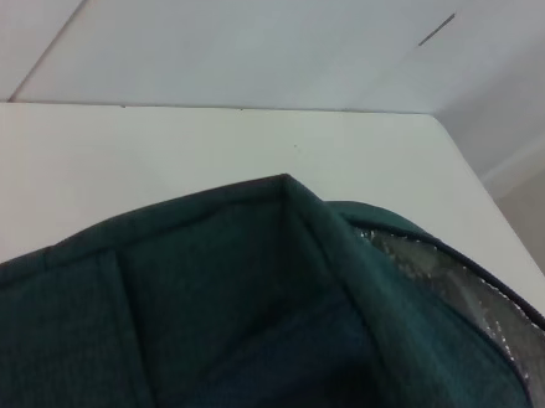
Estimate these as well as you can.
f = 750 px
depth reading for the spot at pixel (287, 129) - 0.672 m
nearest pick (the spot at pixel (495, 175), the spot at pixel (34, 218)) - the spot at pixel (34, 218)
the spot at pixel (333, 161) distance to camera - 0.695 m
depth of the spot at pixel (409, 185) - 0.772 m
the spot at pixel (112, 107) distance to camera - 0.530 m
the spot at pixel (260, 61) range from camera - 0.573 m
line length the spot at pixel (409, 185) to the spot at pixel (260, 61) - 0.264 m
